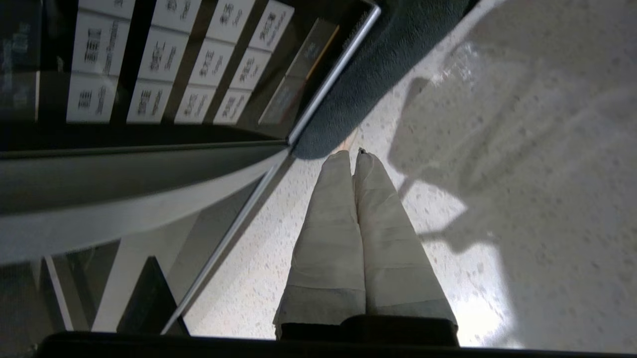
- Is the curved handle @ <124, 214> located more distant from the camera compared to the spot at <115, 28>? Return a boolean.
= True
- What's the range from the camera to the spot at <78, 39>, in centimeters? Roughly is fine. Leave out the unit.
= 10
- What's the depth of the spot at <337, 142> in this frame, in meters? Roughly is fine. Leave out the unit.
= 0.21
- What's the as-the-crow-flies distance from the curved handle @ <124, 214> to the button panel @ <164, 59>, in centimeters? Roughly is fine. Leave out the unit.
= 7
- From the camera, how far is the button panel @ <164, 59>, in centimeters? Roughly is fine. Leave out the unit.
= 12
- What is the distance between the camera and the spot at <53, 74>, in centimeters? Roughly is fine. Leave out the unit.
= 10
